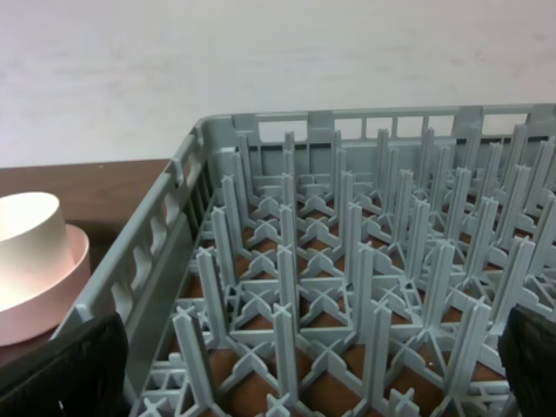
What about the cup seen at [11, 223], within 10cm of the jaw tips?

No.

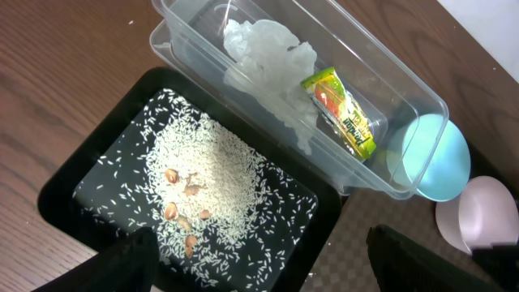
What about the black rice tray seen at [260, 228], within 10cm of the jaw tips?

No.

